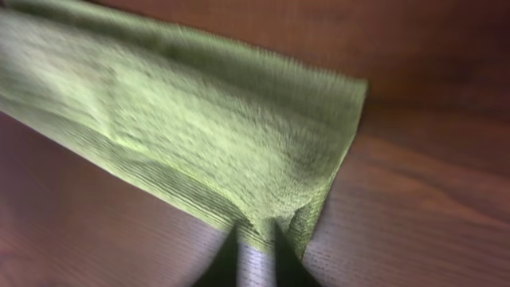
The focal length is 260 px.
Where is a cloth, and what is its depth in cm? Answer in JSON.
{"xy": [217, 123], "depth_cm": 17.4}
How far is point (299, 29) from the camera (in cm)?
14.8
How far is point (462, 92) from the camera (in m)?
0.12
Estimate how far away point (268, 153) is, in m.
0.16
